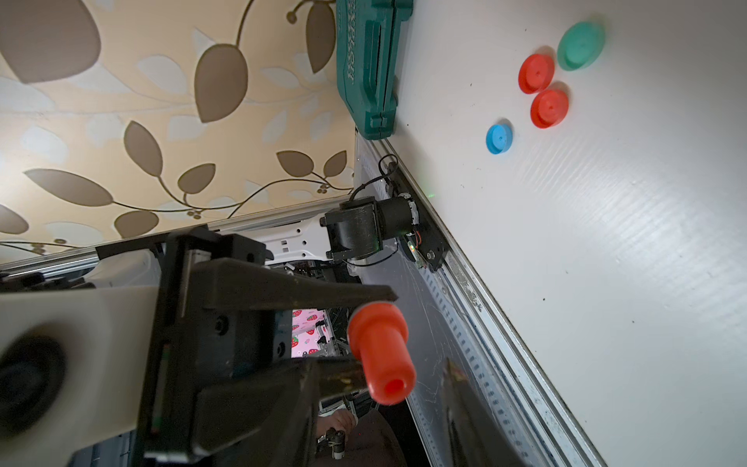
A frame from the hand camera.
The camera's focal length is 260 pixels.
The remaining forward travel before the fingers are even with the red cap at (538, 69) is 0.164 m.
The gripper-frame move from the fingertips to the blue cap at (499, 140) is 0.108 m right, 0.048 m up and 0.189 m forward.
Looking through the wrist camera, the vertical separation between the gripper's forward line and the red cap at (538, 69) is 0.100 m up.
The red cap at (538, 69) is positioned to the gripper's right.
